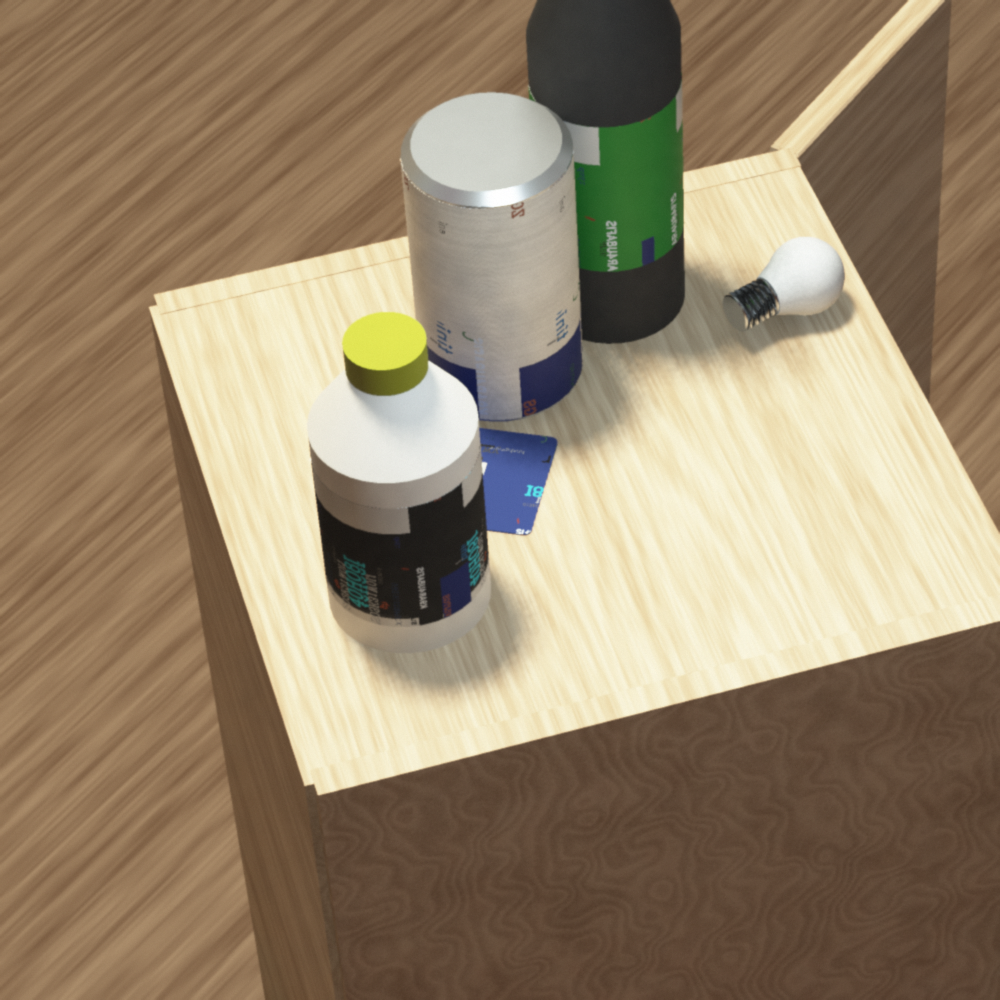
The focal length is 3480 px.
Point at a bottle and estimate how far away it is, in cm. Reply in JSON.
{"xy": [399, 492], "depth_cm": 124.6}
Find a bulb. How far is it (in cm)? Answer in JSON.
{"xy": [789, 284], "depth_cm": 140.3}
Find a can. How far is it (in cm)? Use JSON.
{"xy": [496, 250], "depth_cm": 132.0}
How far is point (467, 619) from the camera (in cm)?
131.0
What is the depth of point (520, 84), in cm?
232.5
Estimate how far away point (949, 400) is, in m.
2.098
